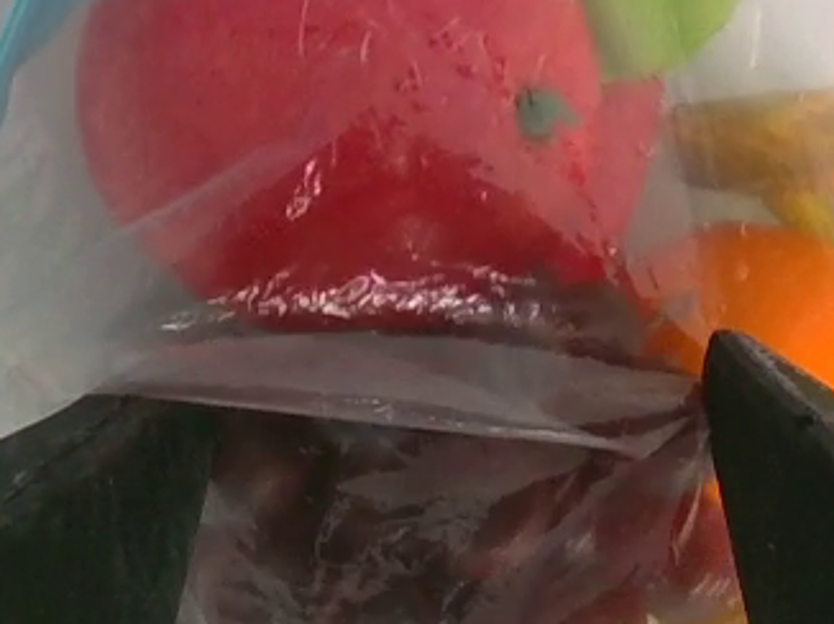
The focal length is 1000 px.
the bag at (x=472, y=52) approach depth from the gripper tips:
1.9 in.
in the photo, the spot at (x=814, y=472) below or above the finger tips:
Below.
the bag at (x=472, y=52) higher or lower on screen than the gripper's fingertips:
Higher.
